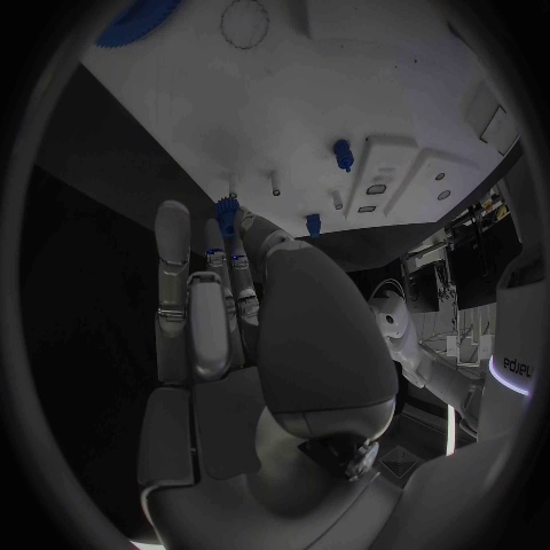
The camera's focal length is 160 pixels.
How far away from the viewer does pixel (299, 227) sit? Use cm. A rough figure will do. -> 24 cm
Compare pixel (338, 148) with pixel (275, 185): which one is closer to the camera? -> pixel (338, 148)
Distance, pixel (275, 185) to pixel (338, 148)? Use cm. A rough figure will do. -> 6 cm
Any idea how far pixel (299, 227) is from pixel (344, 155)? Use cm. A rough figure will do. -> 14 cm
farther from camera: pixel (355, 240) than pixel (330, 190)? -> yes
